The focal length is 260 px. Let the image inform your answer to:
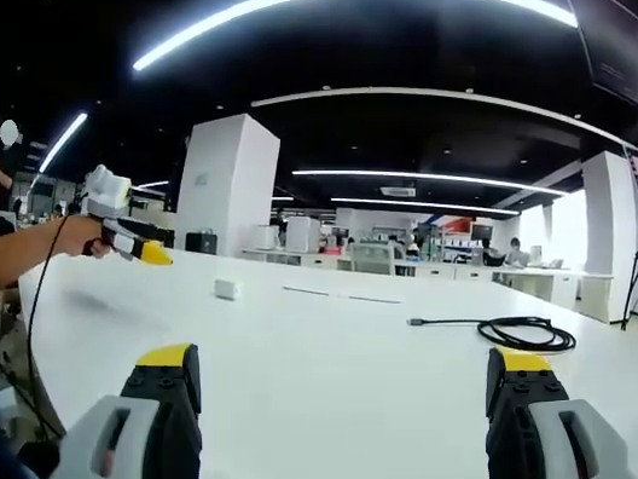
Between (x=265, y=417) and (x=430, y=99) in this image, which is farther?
(x=430, y=99)

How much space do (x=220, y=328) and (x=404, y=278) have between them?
0.85 meters

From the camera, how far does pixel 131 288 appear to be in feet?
1.36

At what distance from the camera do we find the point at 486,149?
3362 mm

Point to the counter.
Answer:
[341,357]

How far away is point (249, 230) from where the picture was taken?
3411 mm

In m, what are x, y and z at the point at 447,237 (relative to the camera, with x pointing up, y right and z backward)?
(0.042, 2.910, -5.271)

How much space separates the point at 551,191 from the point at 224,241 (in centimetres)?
636.9

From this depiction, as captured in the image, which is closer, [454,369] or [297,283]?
[454,369]

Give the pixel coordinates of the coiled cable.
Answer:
(520,332)

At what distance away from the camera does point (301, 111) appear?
329.0 cm

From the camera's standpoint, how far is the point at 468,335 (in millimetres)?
304

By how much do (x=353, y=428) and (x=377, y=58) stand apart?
9.488ft

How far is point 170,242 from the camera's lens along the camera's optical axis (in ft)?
11.16

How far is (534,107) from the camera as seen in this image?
189.5 cm

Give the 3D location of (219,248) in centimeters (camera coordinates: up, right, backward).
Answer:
(-11.2, -124.7, -301.5)

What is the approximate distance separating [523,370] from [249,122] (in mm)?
3653

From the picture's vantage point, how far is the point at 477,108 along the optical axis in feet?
8.08

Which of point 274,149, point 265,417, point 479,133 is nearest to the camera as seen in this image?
point 265,417
